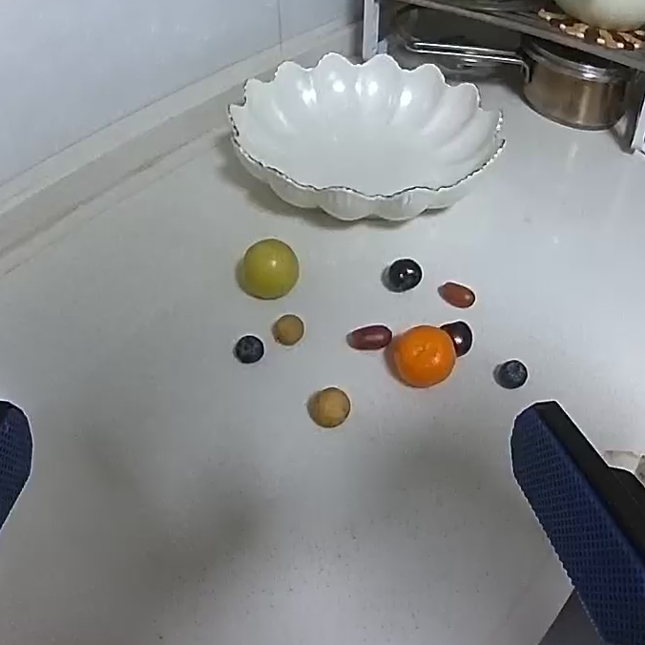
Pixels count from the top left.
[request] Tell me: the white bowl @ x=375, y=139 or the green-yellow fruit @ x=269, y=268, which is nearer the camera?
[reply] The green-yellow fruit
